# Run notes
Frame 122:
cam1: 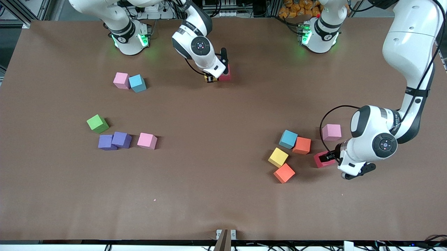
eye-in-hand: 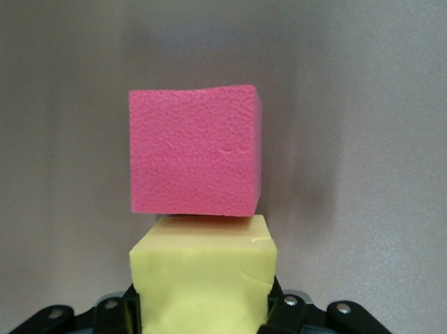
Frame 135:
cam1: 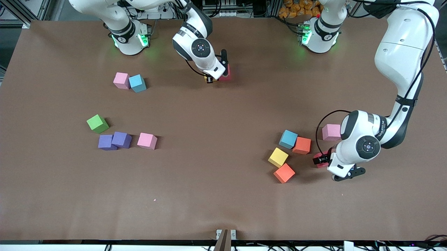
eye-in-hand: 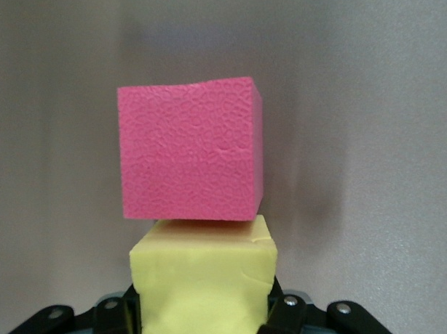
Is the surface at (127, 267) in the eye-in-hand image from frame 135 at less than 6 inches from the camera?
no

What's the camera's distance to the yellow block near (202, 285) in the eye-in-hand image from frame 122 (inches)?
Depth: 5 inches.

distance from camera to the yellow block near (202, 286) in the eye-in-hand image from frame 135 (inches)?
I'd say 5 inches.

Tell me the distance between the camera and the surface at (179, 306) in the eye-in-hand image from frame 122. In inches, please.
5 inches from the camera.

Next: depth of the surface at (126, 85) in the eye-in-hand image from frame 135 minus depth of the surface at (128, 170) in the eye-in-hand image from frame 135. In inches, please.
Roughly 3 inches farther from the camera.

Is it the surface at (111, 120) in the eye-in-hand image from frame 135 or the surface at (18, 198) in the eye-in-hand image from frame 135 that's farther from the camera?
The surface at (18, 198) in the eye-in-hand image from frame 135 is deeper.

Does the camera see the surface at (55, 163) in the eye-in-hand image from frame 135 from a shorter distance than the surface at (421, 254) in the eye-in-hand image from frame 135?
no

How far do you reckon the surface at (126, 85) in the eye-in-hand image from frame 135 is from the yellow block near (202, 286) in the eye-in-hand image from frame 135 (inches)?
6 inches or so.

